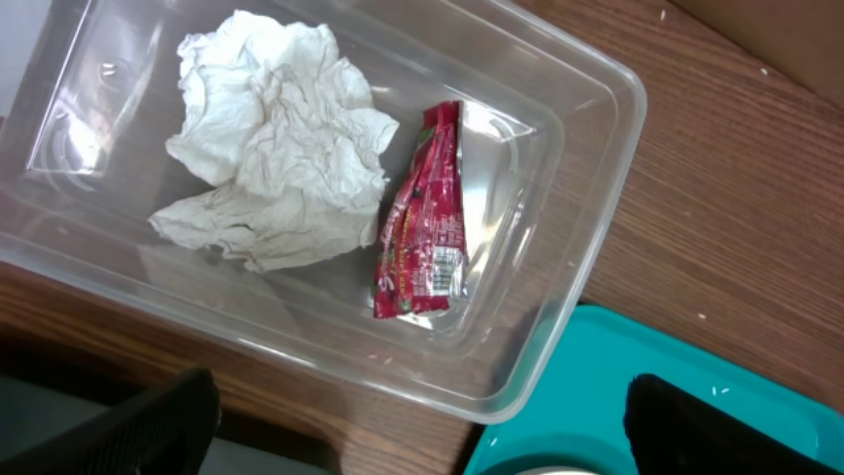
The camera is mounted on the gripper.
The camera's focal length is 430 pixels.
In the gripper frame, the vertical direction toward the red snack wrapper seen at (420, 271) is down.
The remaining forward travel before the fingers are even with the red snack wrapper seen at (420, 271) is 0.163 m.
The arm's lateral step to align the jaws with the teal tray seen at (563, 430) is 0.108 m right.
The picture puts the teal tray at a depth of 0.325 m.
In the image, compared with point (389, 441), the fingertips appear higher.
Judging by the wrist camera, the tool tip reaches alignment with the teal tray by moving down.
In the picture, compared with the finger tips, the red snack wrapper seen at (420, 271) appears higher.
